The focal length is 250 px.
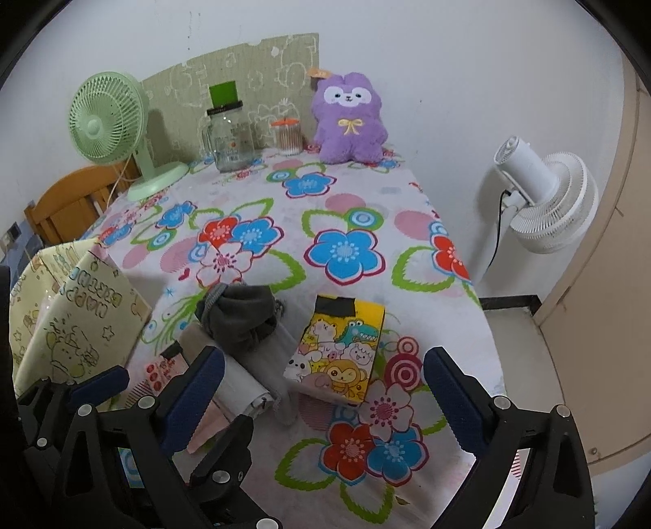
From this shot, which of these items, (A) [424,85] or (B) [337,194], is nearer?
(B) [337,194]

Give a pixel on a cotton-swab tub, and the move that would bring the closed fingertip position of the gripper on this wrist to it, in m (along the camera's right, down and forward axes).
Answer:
[287, 136], offset (-0.075, -0.327, 0.323)

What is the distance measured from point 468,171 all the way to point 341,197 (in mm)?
465

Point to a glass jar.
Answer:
(228, 138)

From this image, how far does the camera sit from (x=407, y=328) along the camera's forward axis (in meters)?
0.19

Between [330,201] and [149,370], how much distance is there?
11.39 inches

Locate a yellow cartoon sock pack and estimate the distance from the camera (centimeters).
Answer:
[338, 354], 15.0 centimeters

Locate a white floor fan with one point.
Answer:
(545, 200)

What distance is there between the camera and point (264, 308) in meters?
0.18

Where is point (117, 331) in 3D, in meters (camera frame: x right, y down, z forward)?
(-0.179, 0.045, 0.161)

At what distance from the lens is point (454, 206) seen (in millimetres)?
637

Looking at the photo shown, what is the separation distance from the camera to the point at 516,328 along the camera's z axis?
3.058 feet

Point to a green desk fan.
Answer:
(110,126)

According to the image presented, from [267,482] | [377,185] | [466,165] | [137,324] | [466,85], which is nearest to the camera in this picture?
[267,482]

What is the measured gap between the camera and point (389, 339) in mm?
183

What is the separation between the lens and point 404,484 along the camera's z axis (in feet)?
0.36

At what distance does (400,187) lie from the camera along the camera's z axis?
35.2cm

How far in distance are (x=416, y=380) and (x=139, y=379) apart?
226 mm

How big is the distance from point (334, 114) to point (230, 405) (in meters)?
0.46

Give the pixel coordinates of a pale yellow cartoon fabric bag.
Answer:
(73, 313)

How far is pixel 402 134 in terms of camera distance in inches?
19.99

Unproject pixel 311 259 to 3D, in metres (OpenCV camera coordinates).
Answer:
(-0.012, -0.019, 0.250)

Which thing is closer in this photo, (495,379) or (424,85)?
(495,379)
